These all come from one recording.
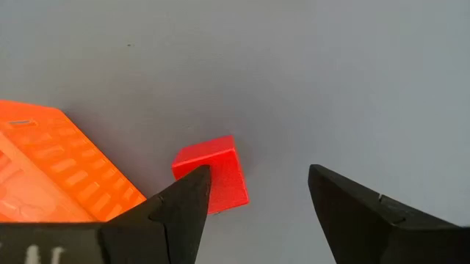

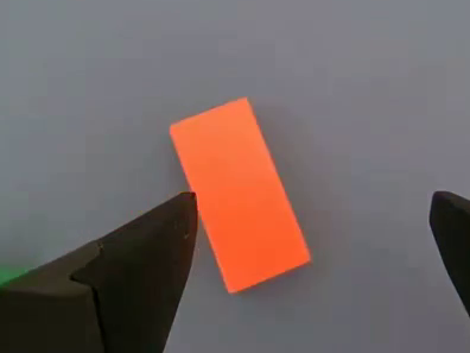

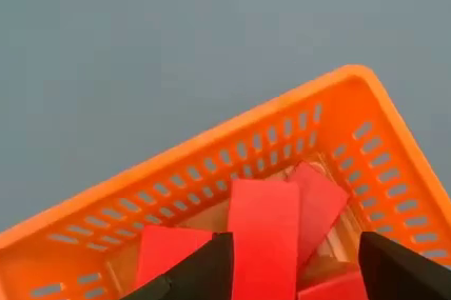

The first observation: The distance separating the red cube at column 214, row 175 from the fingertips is 20mm.
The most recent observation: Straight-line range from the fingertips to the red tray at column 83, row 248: 92mm.
